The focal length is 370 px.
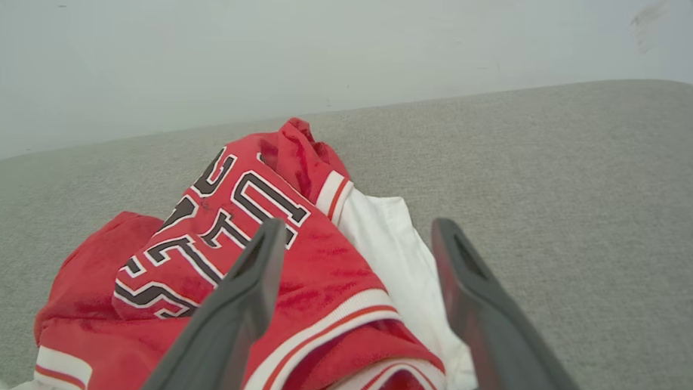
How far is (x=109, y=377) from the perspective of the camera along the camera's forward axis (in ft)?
0.547

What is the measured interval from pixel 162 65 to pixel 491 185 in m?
0.567

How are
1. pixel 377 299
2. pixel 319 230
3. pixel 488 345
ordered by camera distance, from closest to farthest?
pixel 488 345 → pixel 377 299 → pixel 319 230

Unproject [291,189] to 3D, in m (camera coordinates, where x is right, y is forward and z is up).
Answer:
(-0.037, 0.248, 0.004)

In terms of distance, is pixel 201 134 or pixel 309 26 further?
pixel 309 26

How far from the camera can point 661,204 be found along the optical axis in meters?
0.247

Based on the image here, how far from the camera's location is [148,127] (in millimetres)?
686

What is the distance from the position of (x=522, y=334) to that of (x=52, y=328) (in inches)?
10.25

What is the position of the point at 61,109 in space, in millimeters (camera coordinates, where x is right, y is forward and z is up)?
(-526, 683, 157)

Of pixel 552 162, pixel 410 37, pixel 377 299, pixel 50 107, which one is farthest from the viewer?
pixel 50 107

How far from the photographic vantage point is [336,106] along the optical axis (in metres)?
0.632

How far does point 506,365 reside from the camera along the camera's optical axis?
0.221 feet

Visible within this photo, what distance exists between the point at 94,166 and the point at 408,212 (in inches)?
15.57

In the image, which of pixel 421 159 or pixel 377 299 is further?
pixel 421 159

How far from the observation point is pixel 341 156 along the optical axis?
0.355 m

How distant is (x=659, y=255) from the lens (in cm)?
21.6

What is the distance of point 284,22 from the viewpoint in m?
0.560

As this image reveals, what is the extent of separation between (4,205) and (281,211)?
0.383 metres

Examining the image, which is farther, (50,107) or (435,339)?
(50,107)

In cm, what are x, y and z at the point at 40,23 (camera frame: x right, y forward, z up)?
(-49.2, 59.1, 27.5)

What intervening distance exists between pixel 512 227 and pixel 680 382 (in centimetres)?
11.9

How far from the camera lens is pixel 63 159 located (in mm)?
495

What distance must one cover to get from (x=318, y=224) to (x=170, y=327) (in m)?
0.100
